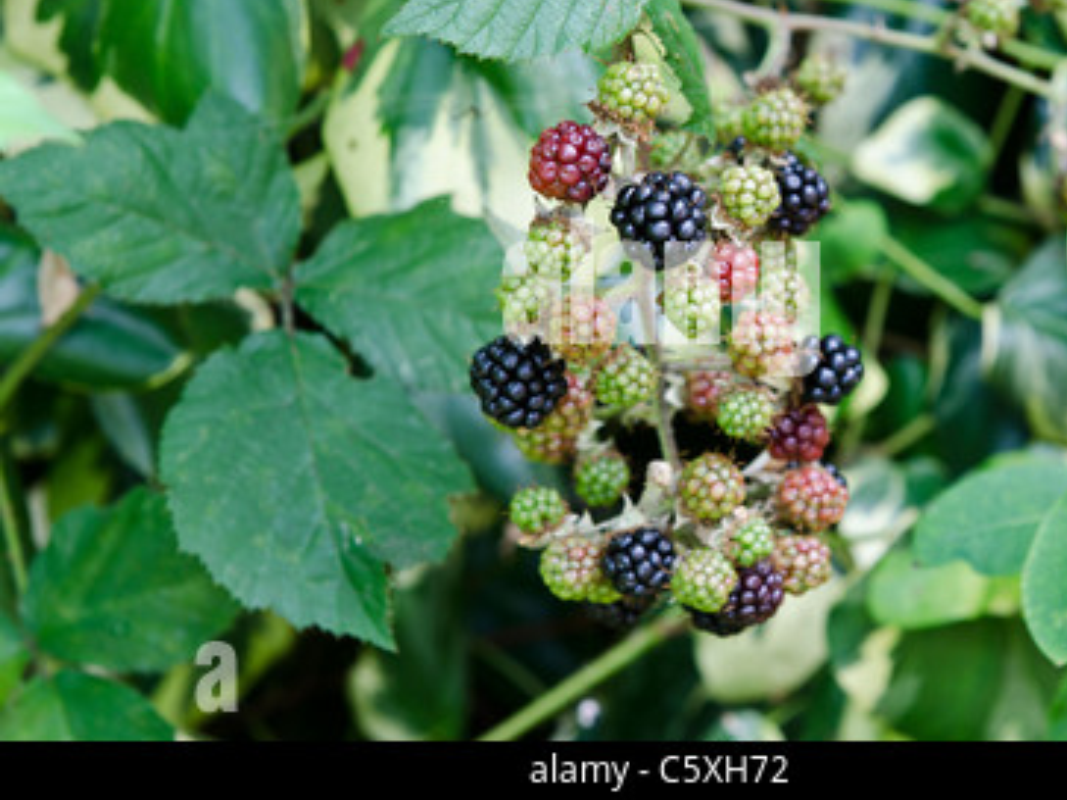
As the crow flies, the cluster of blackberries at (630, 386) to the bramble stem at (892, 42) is 124 mm.
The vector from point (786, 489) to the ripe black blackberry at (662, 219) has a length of 63 mm.
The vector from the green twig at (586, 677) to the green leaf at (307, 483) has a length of 108 mm.
